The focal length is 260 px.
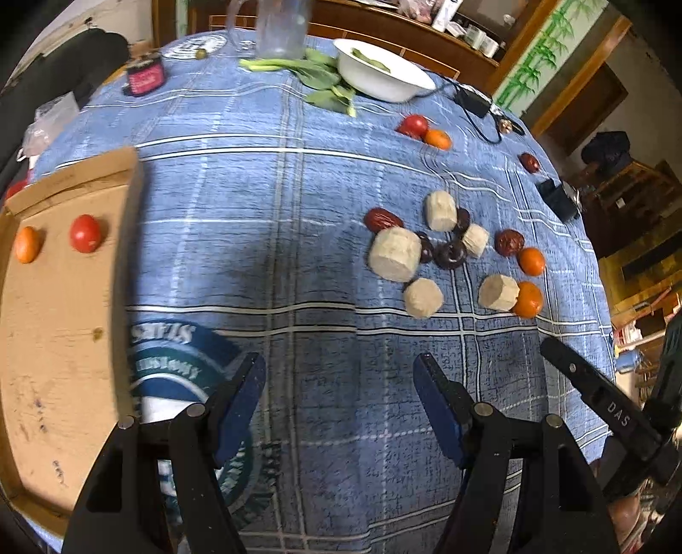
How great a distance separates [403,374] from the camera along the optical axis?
169mm

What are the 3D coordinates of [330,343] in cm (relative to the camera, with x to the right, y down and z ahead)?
(-0.6, 3.6, 16.2)

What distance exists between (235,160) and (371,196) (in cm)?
12.4

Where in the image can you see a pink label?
(144, 76)

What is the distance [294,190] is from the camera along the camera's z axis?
0.658ft

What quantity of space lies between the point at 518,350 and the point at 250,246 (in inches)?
9.79

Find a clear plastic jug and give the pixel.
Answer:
(281,25)

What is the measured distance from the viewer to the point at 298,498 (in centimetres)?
12.2

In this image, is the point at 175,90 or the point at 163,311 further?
the point at 175,90

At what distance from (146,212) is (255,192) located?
0.094m

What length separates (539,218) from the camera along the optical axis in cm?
27.2

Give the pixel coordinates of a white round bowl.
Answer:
(383, 72)

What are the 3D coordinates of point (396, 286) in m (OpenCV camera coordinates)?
(0.041, 0.000, 0.190)

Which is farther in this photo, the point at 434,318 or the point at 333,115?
the point at 333,115

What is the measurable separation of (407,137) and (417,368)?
0.251m

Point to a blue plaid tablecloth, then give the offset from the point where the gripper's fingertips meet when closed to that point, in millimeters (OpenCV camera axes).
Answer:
(298, 204), offset (-32, -99, 66)

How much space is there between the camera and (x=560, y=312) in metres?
0.236

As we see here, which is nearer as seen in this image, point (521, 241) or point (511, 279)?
point (511, 279)

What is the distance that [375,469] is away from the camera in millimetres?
140

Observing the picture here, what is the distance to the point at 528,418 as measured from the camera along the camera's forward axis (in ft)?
0.577

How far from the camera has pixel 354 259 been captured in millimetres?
190
